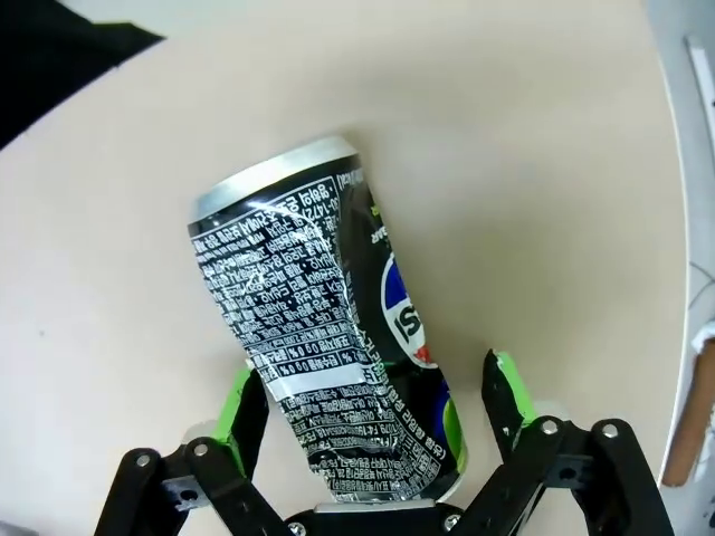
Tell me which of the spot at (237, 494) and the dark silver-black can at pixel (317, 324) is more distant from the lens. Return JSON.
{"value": "dark silver-black can at pixel (317, 324)"}
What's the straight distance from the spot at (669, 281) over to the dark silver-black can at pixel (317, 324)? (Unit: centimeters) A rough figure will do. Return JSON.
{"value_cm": 14}
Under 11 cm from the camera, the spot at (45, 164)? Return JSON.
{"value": false}
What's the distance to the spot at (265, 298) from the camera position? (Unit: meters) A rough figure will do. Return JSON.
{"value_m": 0.11}
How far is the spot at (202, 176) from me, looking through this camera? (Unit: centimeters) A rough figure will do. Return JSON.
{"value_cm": 14}
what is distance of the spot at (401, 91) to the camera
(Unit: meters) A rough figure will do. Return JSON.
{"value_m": 0.12}
